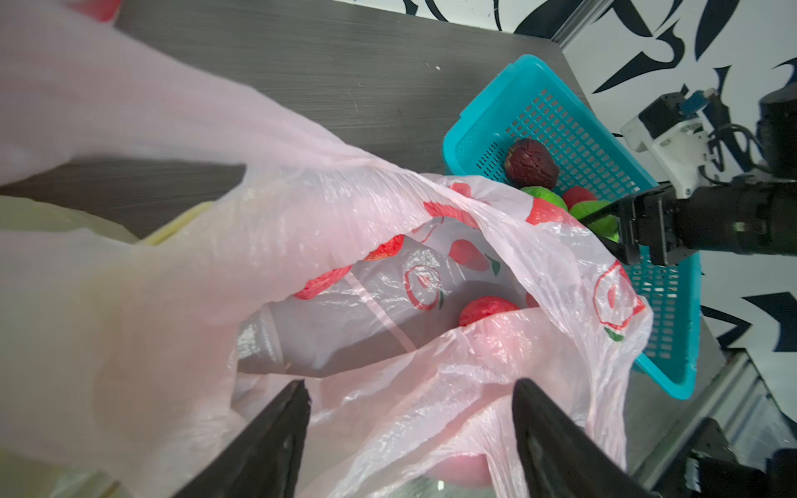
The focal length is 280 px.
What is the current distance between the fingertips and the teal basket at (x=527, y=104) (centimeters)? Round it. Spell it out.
Forty-three centimetres
